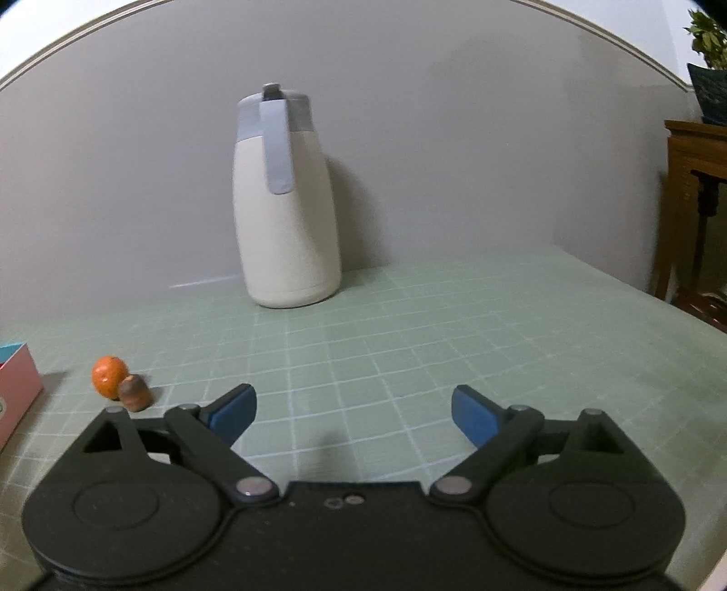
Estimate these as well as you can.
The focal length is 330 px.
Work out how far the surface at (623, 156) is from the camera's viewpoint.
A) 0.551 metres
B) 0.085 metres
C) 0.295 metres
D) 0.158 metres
A) 0.551 metres
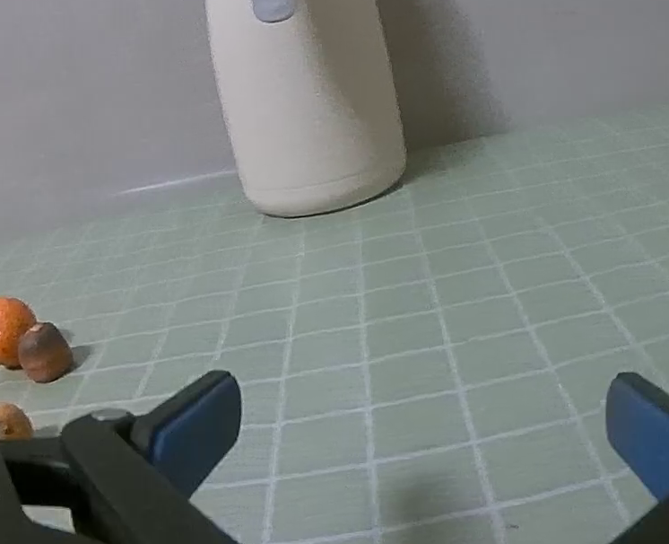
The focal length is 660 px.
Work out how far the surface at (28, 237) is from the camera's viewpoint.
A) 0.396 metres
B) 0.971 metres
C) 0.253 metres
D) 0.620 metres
D) 0.620 metres
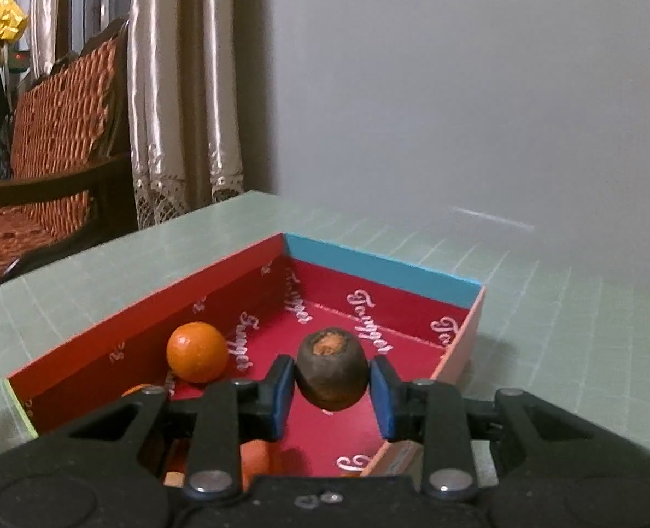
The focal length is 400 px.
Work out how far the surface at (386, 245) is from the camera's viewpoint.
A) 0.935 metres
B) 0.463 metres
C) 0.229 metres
B) 0.463 metres
